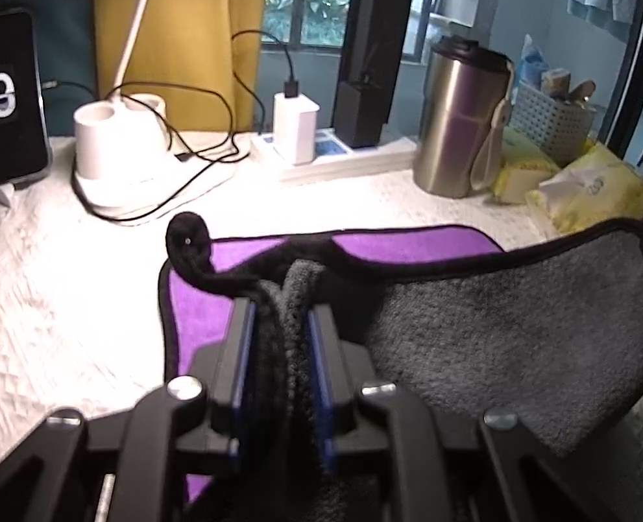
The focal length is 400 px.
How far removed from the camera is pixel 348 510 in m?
0.11

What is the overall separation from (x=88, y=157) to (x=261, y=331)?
296mm

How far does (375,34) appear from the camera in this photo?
494 mm

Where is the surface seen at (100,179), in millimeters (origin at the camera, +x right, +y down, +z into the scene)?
(-203, -72, 323)

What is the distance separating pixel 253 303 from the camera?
0.12 m

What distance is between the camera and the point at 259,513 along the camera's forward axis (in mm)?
99

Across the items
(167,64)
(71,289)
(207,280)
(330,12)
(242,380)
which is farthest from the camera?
(330,12)

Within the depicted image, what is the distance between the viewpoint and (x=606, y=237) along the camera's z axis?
0.696 feet

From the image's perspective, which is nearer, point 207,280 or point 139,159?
point 207,280

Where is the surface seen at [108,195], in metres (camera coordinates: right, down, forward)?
(-0.188, -0.055, 0.314)

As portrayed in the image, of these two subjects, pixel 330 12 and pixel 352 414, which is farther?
pixel 330 12

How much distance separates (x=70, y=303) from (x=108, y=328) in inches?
1.46

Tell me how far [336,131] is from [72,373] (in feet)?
1.18

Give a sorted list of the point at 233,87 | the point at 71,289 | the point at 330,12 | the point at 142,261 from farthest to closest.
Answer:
the point at 330,12
the point at 233,87
the point at 142,261
the point at 71,289

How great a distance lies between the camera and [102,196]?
31.3 cm

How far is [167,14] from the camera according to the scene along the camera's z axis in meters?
0.29

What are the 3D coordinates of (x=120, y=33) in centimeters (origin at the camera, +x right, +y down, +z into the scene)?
(-18.8, -21.4, 29.7)

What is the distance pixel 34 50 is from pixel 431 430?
43.3cm

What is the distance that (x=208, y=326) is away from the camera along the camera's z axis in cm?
24.4

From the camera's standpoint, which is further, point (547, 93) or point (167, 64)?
point (547, 93)

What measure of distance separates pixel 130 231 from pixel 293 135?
0.564 ft

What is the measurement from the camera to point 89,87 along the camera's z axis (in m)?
0.35

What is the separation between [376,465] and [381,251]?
261 millimetres
